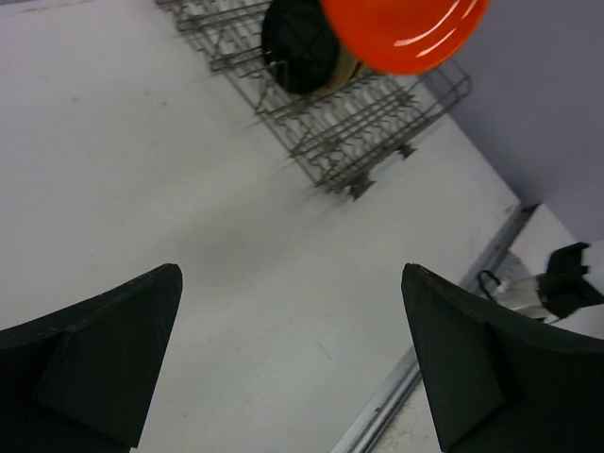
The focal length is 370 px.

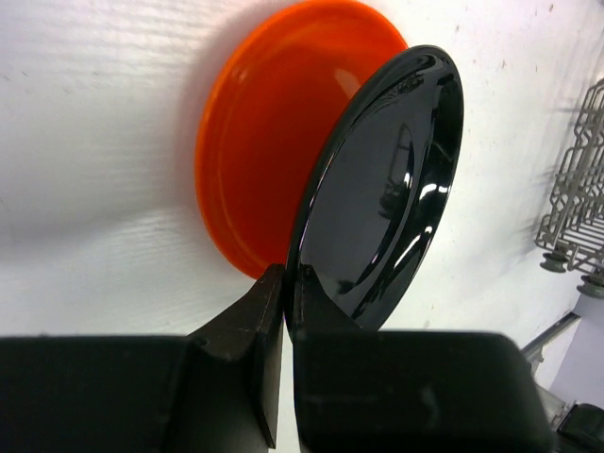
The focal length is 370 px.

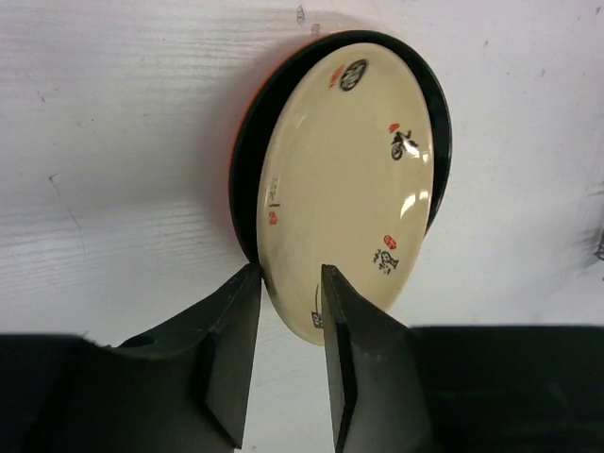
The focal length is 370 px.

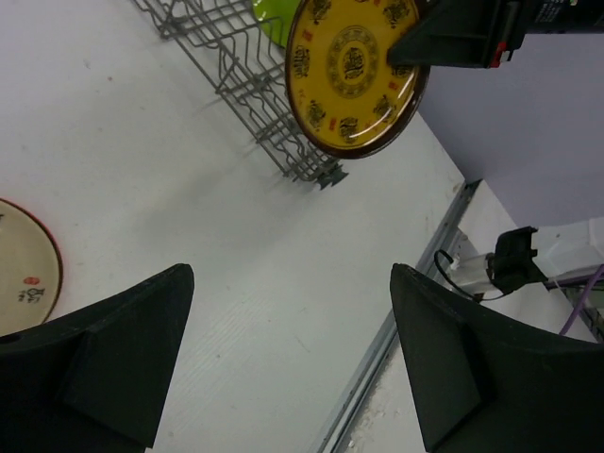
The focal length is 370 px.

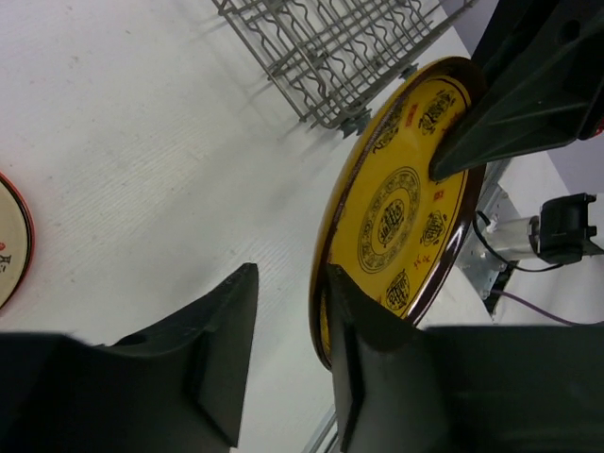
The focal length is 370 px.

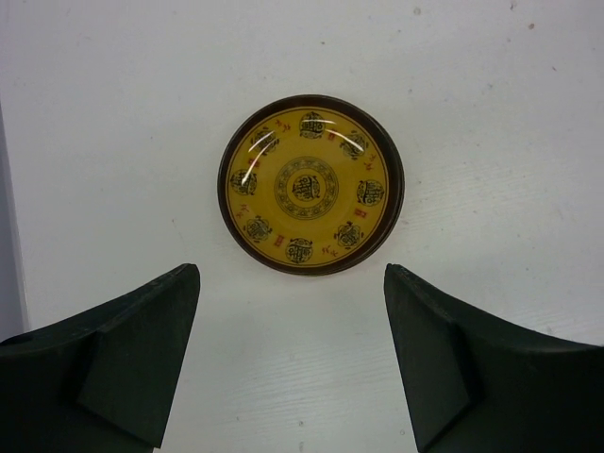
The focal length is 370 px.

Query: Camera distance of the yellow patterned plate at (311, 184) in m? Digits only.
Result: 0.308
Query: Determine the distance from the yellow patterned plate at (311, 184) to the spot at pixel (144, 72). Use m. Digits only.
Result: 0.234
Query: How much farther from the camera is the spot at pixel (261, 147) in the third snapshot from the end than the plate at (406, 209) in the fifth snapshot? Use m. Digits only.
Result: 0.337
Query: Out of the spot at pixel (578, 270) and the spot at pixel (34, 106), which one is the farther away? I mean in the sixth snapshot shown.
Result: spot at pixel (34, 106)
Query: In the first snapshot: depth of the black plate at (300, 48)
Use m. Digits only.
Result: 0.577
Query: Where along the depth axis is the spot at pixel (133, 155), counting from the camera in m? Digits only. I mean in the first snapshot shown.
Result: 0.463
